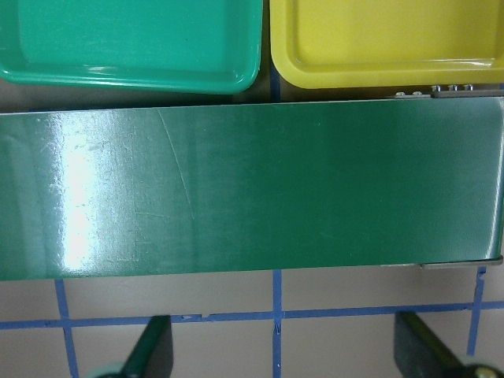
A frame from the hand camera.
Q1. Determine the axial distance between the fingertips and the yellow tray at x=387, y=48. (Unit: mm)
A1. approximately 221 millimeters

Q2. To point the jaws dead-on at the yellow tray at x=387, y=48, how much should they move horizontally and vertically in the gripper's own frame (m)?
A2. right by 0.119 meters, up by 0.173 meters

